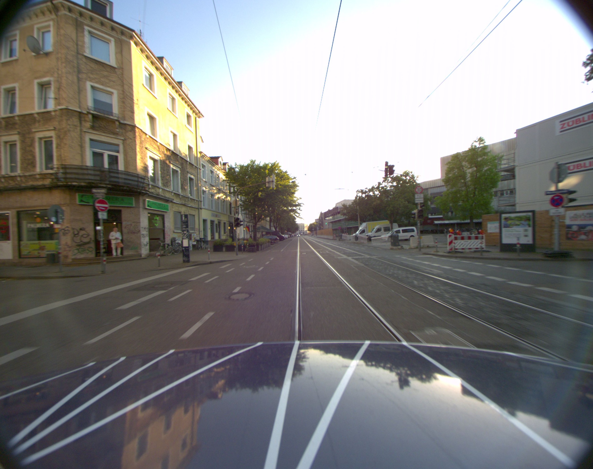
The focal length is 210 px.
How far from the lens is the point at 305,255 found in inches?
607

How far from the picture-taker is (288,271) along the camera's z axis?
9.30 m

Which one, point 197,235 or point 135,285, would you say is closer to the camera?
point 135,285

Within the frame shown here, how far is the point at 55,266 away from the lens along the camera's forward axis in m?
11.8

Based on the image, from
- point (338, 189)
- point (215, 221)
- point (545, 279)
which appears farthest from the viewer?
point (338, 189)

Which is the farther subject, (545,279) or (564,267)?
(564,267)

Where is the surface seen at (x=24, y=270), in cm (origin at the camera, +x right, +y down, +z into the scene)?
(-1482, 183, 1130)

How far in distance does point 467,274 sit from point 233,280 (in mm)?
8632

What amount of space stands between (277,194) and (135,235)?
52.0 feet

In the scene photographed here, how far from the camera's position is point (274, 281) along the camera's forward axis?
24.2 feet

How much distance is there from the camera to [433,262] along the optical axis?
35.6 ft

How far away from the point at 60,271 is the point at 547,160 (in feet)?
97.1

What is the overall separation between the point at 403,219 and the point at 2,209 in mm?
52042

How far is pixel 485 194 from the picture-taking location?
116 ft

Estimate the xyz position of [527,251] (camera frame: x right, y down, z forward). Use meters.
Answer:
(12.74, 0.82, 11.55)

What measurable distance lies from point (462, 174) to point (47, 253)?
4713cm

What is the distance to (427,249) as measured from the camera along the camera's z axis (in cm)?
1771

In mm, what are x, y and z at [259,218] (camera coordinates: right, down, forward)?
(-5316, -2556, 28867)

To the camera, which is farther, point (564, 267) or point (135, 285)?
point (564, 267)

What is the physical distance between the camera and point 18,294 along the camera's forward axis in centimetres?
674

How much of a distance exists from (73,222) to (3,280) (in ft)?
11.9

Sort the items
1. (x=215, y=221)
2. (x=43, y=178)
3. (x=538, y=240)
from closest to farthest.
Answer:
(x=43, y=178)
(x=538, y=240)
(x=215, y=221)

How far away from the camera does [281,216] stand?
52548 millimetres
